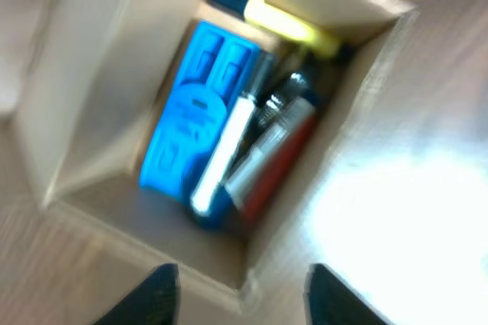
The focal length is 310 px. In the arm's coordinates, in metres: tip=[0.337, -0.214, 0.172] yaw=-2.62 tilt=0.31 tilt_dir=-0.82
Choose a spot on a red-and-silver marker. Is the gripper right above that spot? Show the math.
Red-and-silver marker: pixel (271, 165)
Where the gripper would land: (253, 183)
Error right in the picture: about 0.015 m
Error up in the picture: about 0.016 m
Picture right, in the arm's axes = (cos(yaw), sin(yaw)) = (cos(-2.62), sin(-2.62)) = (-0.867, -0.498)
Picture up, in the arm's axes = (-sin(yaw), cos(yaw)) = (0.498, -0.867)
Move = error right * picture right + error up * picture up = 0.015 * (-0.867, -0.498) + 0.016 * (0.498, -0.867) = (-0.005, -0.021) m
Goal = tip + move = (0.337, -0.214) + (-0.005, -0.021) = (0.332, -0.235) m
Distance to move = sqrt((-0.005)^2 + (-0.021)^2) = 0.022 m
Lined up (within 0.02 m)? 0.022 >= 0.02, so no
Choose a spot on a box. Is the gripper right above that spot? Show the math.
Box: pixel (78, 165)
Where the gripper would land: (253, 183)
Error right in the picture: about -0.120 m
Error up in the picture: about 0.020 m
Picture right, in the arm's axes = (cos(yaw), sin(yaw)) = (cos(-2.62), sin(-2.62)) = (-0.867, -0.498)
Picture up, in the arm's axes = (-sin(yaw), cos(yaw)) = (0.498, -0.867)
Move = error right * picture right + error up * picture up = -0.120 * (-0.867, -0.498) + 0.020 * (0.498, -0.867) = (0.114, 0.042) m
Goal = tip + move = (0.337, -0.214) + (0.114, 0.042) = (0.451, -0.172) m
Distance to move = sqrt(0.114^2 + 0.042^2) = 0.121 m
Lined up (within 0.02 m)? 0.121 >= 0.02, so no
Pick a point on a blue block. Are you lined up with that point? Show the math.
Blue block: pixel (183, 124)
Where the gripper would land: (253, 183)
Error right in the picture: about -0.057 m
Error up in the picture: about 0.048 m
Picture right, in the arm's axes = (cos(yaw), sin(yaw)) = (cos(-2.62), sin(-2.62)) = (-0.867, -0.498)
Picture up, in the arm's axes = (-sin(yaw), cos(yaw)) = (0.498, -0.867)
Move = error right * picture right + error up * picture up = -0.057 * (-0.867, -0.498) + 0.048 * (0.498, -0.867) = (0.073, -0.013) m
Goal = tip + move = (0.337, -0.214) + (0.073, -0.013) = (0.410, -0.227) m
Distance to move = sqrt(0.073^2 + (-0.013)^2) = 0.074 m
Lined up (within 0.02 m)? 0.074 >= 0.02, so no
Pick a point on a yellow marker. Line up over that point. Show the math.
Yellow marker: pixel (290, 27)
Where the gripper would land: (253, 183)
Error right in the picture: about 0.027 m
Error up in the picture: about 0.121 m
Picture right, in the arm's axes = (cos(yaw), sin(yaw)) = (cos(-2.62), sin(-2.62)) = (-0.867, -0.498)
Picture up, in the arm's axes = (-sin(yaw), cos(yaw)) = (0.498, -0.867)
Move = error right * picture right + error up * picture up = 0.027 * (-0.867, -0.498) + 0.121 * (0.498, -0.867) = (0.037, -0.118) m
Goal = tip + move = (0.337, -0.214) + (0.037, -0.118) = (0.374, -0.332) m
Distance to move = sqrt(0.037^2 + (-0.118)^2) = 0.124 m
Lined up before moving (within 0.02 m)? 0.124 >= 0.02, so no
